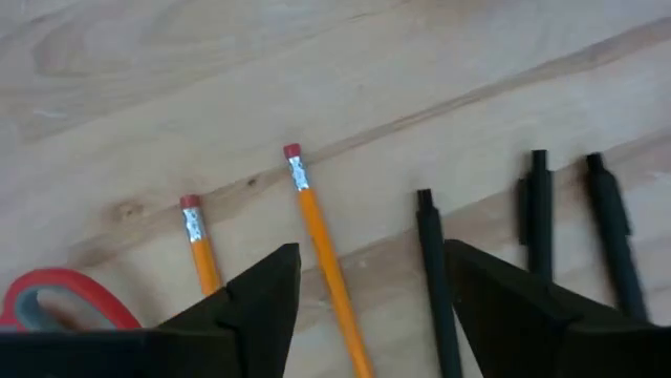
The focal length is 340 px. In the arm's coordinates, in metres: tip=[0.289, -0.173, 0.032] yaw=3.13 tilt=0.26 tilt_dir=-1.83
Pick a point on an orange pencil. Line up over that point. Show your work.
Orange pencil: at (316, 224)
Going straight down, the gripper lands at: (353, 222)
Gap right in the picture ≈ -0.018 m
Gap up in the picture ≈ 0.001 m
Picture right, in the arm's axes = (cos(yaw), sin(yaw)) = (cos(3.13), sin(3.13)) = (-1.000, 0.012)
Picture up, in the arm's axes = (-sin(yaw), cos(yaw)) = (-0.012, -1.000)
Move = gap right · picture right + gap up · picture up = -0.018 · (-1.000, 0.012) + 0.001 · (-0.012, -1.000) = (0.018, -0.001) m
Target = tip + move = (0.289, -0.173) + (0.018, -0.001) = (0.307, -0.174) m
Length of the move = √(0.018² + (-0.001)²) = 0.018 m
Lined up before moving (within 0.02 m)? 0.018 < 0.02, so yes
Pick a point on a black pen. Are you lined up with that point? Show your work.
Black pen: at (609, 210)
Going straight down, the gripper lands at: (353, 222)
Gap right in the picture ≈ 0.118 m
Gap up in the picture ≈ 0.006 m
Picture right, in the arm's axes = (cos(yaw), sin(yaw)) = (cos(3.13), sin(3.13)) = (-1.000, 0.012)
Picture up, in the arm's axes = (-sin(yaw), cos(yaw)) = (-0.012, -1.000)
Move = gap right · picture right + gap up · picture up = 0.118 · (-1.000, 0.012) + 0.006 · (-0.012, -1.000) = (-0.118, -0.005) m
Target = tip + move = (0.289, -0.173) + (-0.118, -0.005) = (0.171, -0.178) m
Length of the move = √((-0.118)² + (-0.005)²) = 0.118 m
Lined up (within 0.02 m)? 0.118 ≥ 0.02, so no
